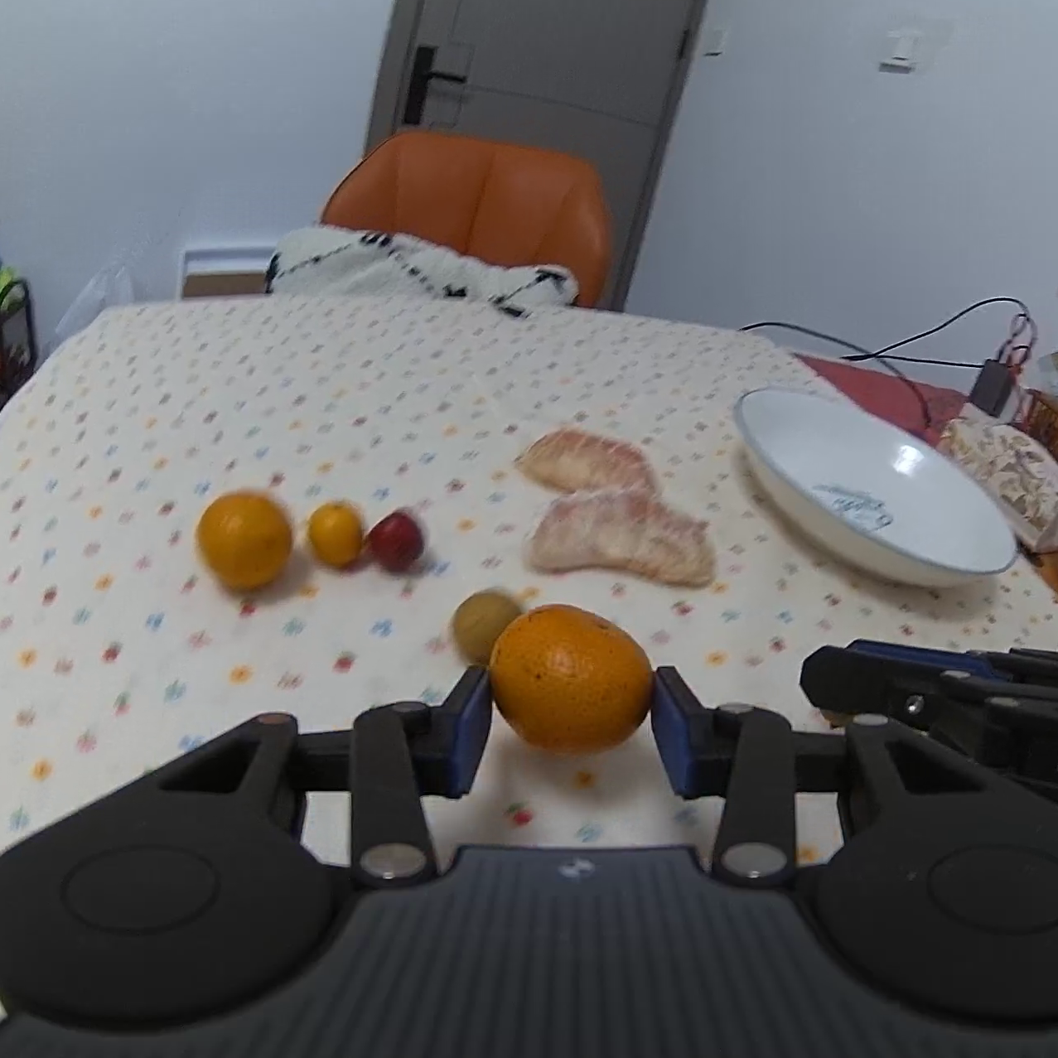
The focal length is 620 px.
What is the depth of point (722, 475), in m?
0.38
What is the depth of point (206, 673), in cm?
17.9
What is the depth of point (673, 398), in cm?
45.9
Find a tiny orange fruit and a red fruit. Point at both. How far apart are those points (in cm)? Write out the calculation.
Tiny orange fruit: at (335, 533), depth ≈ 22.9 cm
Red fruit: at (396, 543), depth ≈ 23.4 cm
Gap across the image ≈ 2.4 cm
Depth gap = 23.4 − 22.9 = 0.5 cm
Straight-line distance = √(gap across the image² + depth gap²) = √(2.4² + 0.5²) = 2.5 cm
